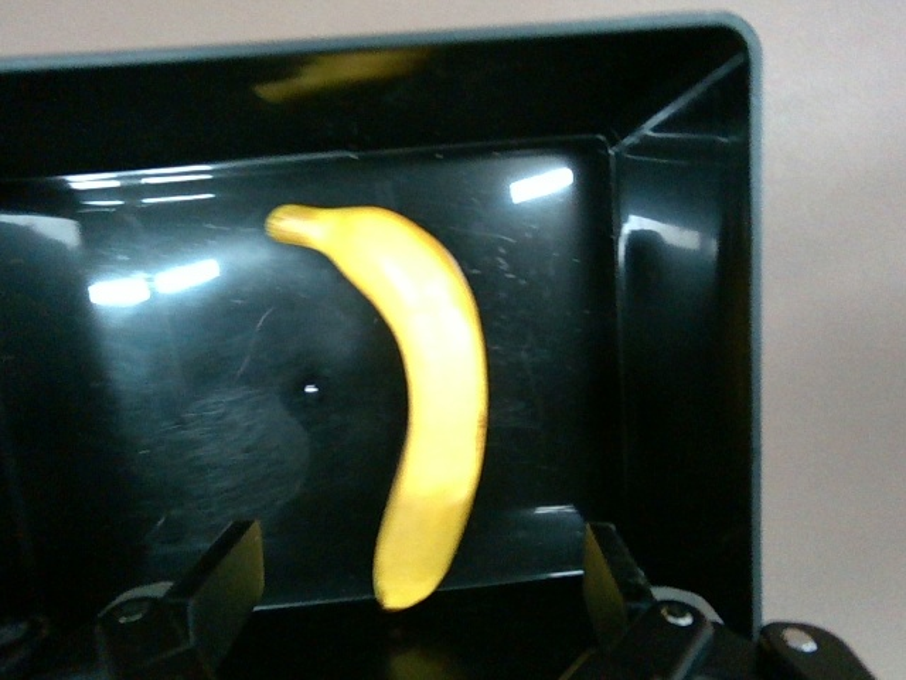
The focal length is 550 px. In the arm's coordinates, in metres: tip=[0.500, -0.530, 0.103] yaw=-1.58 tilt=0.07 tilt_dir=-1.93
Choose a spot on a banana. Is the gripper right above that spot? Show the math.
Banana: pixel (401, 268)
Where the gripper would land: (423, 474)
Offset right in the image ≈ -0.007 m
Offset up in the image ≈ 0.087 m
Image right, in the arm's axes = (cos(yaw), sin(yaw)) = (cos(-1.58), sin(-1.58)) = (-0.009, -1.000)
Image up, in the arm's axes = (-sin(yaw), cos(yaw)) = (1.000, -0.009)
Move = offset right × image right + offset up × image up = -0.007 × (-0.009, -1.000) + 0.087 × (1.000, -0.009) = (0.087, 0.006) m
New position = tip + move = (0.500, -0.530) + (0.087, 0.006) = (0.587, -0.524) m
Distance to move = √(0.087² + 0.006²) = 0.087 m
Lined up (within 0.02 m)? 0.087 ≥ 0.02, so no
